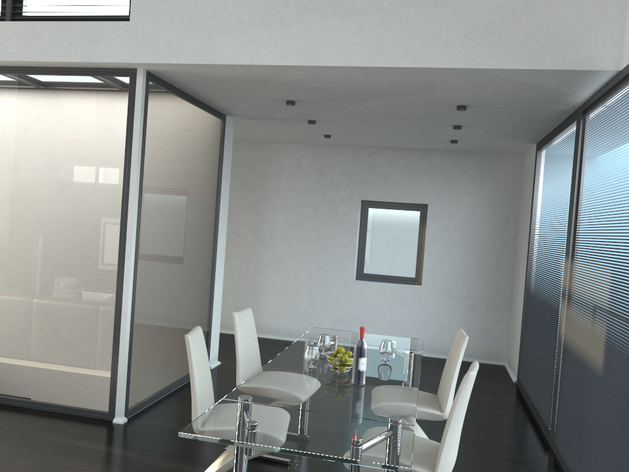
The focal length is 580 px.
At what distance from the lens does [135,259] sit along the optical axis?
4500mm

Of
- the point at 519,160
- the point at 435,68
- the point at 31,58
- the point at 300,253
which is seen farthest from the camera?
the point at 300,253

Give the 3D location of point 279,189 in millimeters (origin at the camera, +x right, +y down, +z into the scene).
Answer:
(-486, -636, 8062)

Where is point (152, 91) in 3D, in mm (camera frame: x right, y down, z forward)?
(-1271, -1129, 4573)

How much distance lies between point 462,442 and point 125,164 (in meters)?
3.38

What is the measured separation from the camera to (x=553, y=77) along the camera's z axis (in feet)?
12.7

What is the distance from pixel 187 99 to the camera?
5.21 m

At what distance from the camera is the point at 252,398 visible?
2.89 metres

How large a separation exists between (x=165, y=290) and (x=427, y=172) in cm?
403

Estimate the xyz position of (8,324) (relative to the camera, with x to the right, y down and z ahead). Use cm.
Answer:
(-245, 71, 465)

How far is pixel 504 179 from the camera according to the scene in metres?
7.47

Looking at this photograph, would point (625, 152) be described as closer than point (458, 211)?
Yes

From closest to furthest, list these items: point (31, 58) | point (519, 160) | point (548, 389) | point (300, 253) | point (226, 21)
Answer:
1. point (226, 21)
2. point (31, 58)
3. point (548, 389)
4. point (519, 160)
5. point (300, 253)

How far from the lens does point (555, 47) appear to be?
12.1 ft

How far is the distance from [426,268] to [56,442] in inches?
197

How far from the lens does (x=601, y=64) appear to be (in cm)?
362

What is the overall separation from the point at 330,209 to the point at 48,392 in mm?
4366

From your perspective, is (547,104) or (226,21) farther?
(547,104)

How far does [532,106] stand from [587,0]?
3.91ft

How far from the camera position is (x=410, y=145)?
7.34m

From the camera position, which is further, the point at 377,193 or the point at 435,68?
the point at 377,193

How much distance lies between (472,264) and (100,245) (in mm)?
4810

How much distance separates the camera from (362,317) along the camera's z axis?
785 cm
